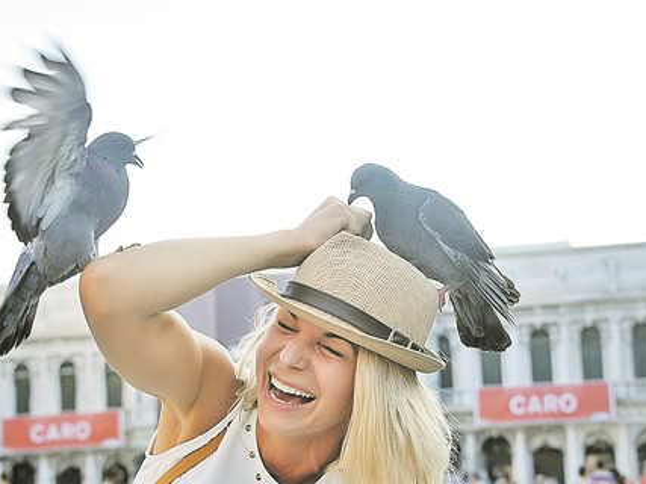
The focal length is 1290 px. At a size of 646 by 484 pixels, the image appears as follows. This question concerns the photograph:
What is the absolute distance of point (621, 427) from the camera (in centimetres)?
2528

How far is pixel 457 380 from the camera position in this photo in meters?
26.5

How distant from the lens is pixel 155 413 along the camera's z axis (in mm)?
27032

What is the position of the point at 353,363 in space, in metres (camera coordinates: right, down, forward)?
(0.03, 0.14, 1.47)

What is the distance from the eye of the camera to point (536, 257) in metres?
25.2

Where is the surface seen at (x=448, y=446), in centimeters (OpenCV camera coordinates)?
(15, 24, 152)

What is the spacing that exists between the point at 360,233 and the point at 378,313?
0.17m

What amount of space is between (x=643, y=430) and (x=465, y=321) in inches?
979

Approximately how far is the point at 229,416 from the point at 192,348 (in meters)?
0.11

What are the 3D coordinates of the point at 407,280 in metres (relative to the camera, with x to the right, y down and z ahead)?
(0.10, 0.04, 1.49)

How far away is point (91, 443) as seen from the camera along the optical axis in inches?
1059

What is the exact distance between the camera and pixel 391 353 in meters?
1.44

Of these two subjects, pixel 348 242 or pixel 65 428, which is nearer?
pixel 348 242

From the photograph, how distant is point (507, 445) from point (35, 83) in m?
25.6

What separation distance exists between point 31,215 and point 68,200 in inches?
1.7

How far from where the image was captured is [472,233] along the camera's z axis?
5.23ft

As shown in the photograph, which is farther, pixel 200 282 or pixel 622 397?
pixel 622 397

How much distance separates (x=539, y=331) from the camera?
2677 centimetres

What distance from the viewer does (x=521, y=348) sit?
26.4m

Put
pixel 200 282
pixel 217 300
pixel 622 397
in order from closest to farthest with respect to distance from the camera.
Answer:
pixel 200 282 → pixel 217 300 → pixel 622 397

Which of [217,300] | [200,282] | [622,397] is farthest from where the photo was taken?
[622,397]

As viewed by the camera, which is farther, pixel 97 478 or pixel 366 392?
pixel 97 478

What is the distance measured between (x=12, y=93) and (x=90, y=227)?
0.17m
